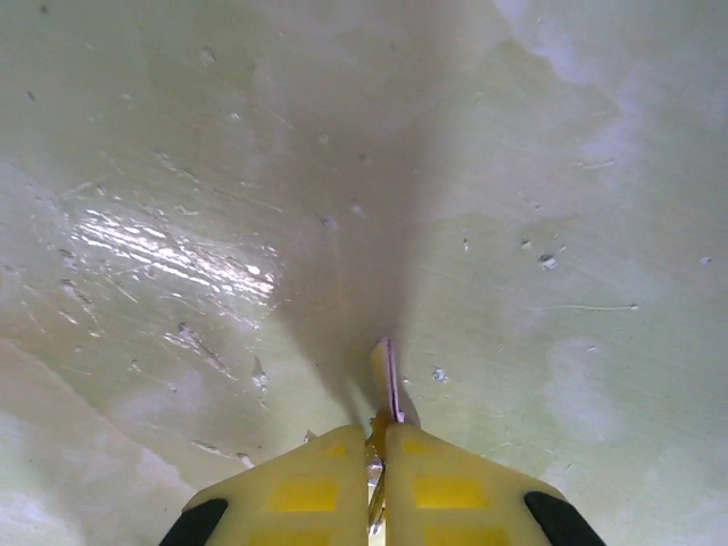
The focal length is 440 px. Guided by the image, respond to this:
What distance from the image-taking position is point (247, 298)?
0.09 metres

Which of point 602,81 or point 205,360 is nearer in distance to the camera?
point 602,81

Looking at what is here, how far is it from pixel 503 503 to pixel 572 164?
0.186 feet

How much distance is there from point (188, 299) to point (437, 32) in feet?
0.22

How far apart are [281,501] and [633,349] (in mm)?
73

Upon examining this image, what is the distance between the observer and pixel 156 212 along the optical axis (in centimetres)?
8.5

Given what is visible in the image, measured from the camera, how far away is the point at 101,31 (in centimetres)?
7.5

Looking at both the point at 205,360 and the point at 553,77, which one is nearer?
the point at 553,77

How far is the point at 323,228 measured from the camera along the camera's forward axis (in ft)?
0.28

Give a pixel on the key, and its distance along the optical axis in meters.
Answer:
(389, 381), 0.094 meters

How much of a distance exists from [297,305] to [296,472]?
31 millimetres

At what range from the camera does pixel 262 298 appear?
89mm

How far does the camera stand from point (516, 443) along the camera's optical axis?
0.10m

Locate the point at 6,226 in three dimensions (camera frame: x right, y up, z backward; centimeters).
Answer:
(-7.2, 0.9, -8.7)

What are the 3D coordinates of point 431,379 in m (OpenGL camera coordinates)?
(0.014, -0.022, -0.093)

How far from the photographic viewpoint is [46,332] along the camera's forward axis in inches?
3.71

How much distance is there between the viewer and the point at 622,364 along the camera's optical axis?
90mm
